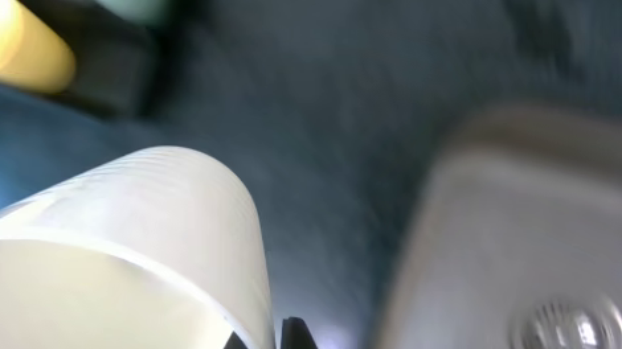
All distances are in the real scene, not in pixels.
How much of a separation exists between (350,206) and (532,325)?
0.526 feet

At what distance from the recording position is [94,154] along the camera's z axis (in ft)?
1.289

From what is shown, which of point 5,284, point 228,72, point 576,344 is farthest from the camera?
point 228,72

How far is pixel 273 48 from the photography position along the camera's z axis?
0.380 m

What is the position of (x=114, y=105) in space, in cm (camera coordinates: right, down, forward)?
(-18.2, -6.4, 38.7)

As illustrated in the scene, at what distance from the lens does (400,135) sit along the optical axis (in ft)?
1.179

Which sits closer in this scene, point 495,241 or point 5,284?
point 5,284

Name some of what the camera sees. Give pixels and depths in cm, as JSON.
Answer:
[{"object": "white cup", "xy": [88, 290], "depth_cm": 11.3}, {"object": "sink", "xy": [537, 209], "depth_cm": 34.3}, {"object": "dark worktop", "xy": [311, 116], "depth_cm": 37.0}]

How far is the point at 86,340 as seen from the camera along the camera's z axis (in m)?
0.106

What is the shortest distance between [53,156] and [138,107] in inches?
3.97

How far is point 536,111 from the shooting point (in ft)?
1.143

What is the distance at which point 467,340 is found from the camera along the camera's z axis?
0.337 meters

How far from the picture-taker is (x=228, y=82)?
382 mm

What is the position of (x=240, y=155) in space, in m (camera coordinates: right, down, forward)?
(-0.062, -0.017, 0.374)

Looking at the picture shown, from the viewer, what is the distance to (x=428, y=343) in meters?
0.340

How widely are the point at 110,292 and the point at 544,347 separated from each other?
0.326 metres

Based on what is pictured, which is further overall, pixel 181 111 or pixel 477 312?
pixel 181 111

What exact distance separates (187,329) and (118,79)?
1.103 feet
